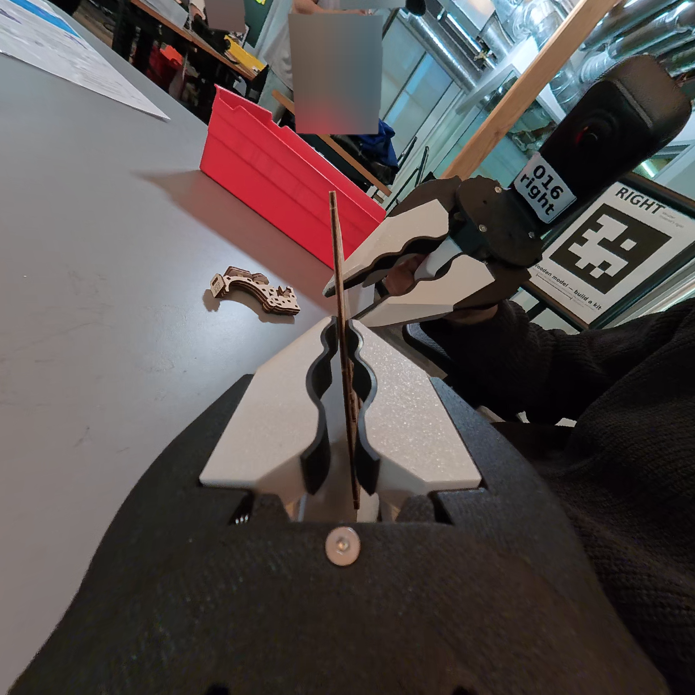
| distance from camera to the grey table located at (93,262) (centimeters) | 19.9 |
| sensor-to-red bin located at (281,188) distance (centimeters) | 41.4 |
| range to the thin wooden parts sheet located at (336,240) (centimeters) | 13.3 |
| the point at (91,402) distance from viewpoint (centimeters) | 14.2 |
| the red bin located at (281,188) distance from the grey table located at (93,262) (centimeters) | 28.5 |
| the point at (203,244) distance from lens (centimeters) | 29.5 |
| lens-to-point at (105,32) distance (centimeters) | 270.2 |
